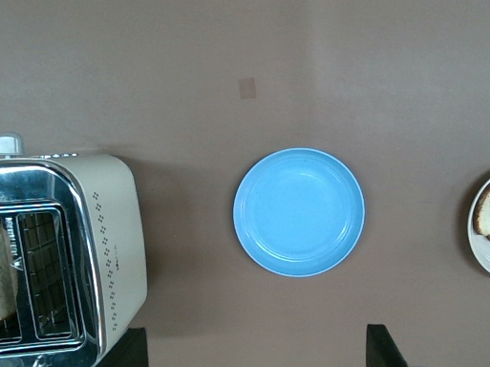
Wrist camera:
If I pad the canvas so the toaster @ (66, 209) ends up centred, which side needs the extra padding, right or left?
left
If the arm reached for the image centre instead of the toaster @ (66, 209), which way would it be off from the toaster @ (66, 209), left or right?
right
